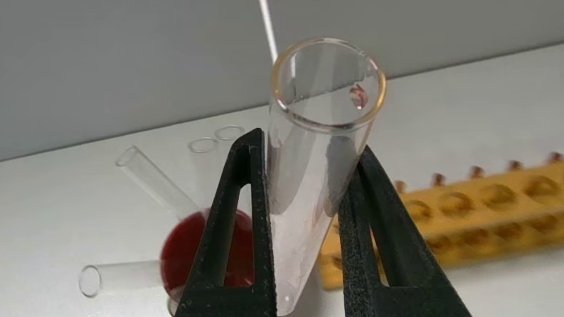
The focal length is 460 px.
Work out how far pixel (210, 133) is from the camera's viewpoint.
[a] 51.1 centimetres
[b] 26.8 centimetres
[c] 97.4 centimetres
a
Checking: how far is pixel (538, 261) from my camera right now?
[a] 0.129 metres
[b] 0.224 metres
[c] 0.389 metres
c
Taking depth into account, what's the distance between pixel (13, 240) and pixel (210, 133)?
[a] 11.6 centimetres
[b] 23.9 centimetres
b
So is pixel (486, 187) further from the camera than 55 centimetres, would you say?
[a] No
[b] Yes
a
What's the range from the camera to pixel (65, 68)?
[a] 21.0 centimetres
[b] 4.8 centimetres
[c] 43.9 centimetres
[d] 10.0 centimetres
c
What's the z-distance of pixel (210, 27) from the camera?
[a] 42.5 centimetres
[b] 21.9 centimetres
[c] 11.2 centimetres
a
